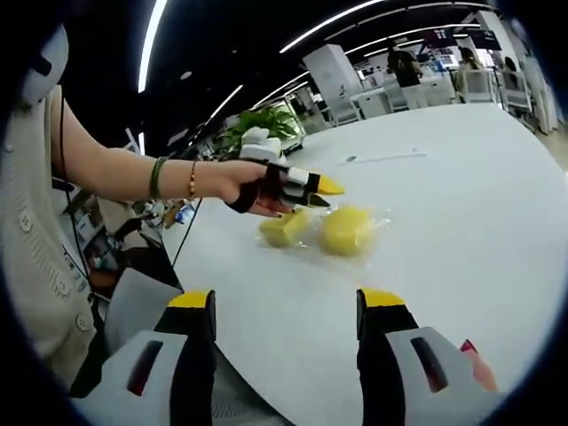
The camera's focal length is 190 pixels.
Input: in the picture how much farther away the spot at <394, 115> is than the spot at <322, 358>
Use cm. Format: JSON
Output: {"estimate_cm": 62.0}
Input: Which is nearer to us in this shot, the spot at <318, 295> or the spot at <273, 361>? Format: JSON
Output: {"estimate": "spot at <273, 361>"}
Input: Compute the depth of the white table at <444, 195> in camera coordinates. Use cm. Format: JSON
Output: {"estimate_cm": 23.9}
